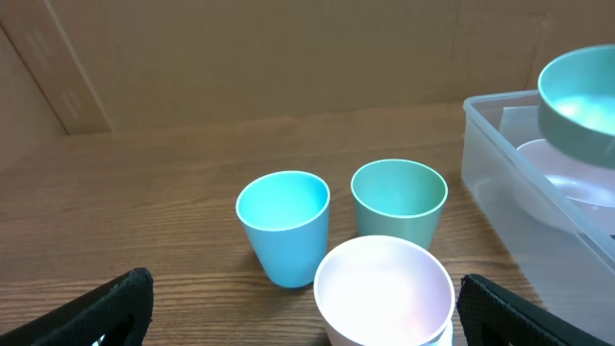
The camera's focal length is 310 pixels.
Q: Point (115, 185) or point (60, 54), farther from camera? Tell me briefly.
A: Farther: point (60, 54)
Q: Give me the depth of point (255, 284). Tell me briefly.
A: 28.5 centimetres or so.
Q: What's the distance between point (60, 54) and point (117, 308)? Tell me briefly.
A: Somewhere around 65.9 centimetres.
